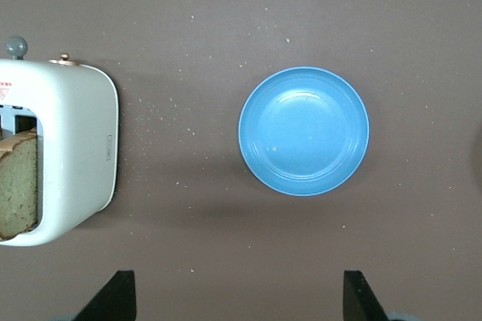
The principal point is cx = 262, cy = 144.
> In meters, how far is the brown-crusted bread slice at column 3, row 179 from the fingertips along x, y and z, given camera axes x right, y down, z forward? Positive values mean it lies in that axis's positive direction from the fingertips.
(-0.251, -0.027, 0.188)
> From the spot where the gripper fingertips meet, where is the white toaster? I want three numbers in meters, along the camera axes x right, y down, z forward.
(-0.220, -0.117, 0.243)
